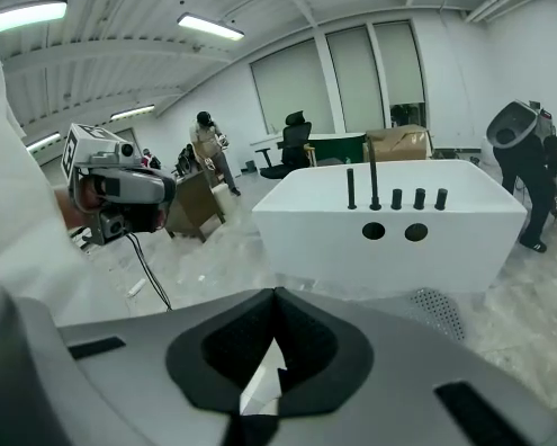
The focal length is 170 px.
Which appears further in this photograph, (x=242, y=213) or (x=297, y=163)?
(x=242, y=213)

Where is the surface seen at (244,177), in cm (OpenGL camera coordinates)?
(-82.3, 110.8, -399.1)

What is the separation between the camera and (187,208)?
170.5 centimetres

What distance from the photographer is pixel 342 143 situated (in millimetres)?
2600

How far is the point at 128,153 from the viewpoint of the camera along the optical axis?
166 mm

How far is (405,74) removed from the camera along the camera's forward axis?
6.500ft

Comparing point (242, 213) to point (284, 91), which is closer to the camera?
point (242, 213)

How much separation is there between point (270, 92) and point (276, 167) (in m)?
2.151

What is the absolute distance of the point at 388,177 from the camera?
94.3 centimetres

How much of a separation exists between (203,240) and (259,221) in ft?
3.863

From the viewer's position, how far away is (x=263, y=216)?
1021mm

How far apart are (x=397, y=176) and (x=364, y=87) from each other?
9.211ft

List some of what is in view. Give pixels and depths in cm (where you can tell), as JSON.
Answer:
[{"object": "mat", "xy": [439, 310]}, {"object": "person", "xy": [207, 152]}, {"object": "tub", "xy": [395, 228], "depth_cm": 69.5}]

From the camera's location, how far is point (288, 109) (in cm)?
312.2

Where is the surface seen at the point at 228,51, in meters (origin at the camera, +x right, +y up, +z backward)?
(-1.006, 3.534, -2.435)

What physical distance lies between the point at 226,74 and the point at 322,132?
2588mm

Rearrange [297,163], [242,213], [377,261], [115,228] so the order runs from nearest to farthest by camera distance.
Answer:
[115,228]
[377,261]
[297,163]
[242,213]

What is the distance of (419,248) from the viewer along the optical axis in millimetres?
688
